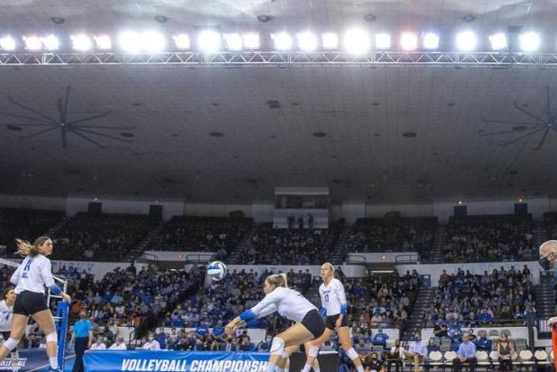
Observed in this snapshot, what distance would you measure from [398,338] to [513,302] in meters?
5.34

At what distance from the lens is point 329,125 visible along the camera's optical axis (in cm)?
2365

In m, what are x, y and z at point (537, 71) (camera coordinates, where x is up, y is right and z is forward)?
(3.63, 8.21, 18.06)

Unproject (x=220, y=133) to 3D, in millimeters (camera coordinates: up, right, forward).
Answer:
(2210, -2385, 25187)

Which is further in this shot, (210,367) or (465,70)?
(465,70)

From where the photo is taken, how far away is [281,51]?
16042mm

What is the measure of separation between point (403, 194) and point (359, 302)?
36.6ft

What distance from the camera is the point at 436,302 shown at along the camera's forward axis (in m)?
24.0

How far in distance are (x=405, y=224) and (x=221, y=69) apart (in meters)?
19.4

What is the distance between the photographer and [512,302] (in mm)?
22858

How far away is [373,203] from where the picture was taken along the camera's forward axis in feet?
120

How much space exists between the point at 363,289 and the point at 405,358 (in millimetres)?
9555

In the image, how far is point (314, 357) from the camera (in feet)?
28.1

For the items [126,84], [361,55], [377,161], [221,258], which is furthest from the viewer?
[221,258]

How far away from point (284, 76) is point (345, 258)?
15451 mm

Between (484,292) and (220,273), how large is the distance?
11.8 m

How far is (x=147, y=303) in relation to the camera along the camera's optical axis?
25.8 metres

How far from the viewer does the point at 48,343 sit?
822cm

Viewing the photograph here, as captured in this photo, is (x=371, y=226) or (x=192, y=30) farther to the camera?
(x=371, y=226)

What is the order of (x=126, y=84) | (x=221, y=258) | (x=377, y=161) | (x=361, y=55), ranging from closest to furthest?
(x=361, y=55), (x=126, y=84), (x=377, y=161), (x=221, y=258)

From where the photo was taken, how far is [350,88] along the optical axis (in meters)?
20.0

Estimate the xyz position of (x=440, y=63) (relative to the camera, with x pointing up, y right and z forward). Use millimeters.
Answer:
(3215, 4244, 15208)

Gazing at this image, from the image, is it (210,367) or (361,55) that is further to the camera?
(361,55)
